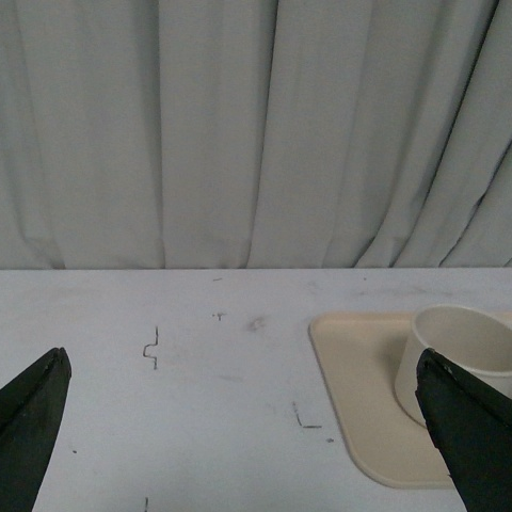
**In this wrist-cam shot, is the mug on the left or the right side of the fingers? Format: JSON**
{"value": "right"}

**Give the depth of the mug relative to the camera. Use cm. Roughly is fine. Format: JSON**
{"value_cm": 39}

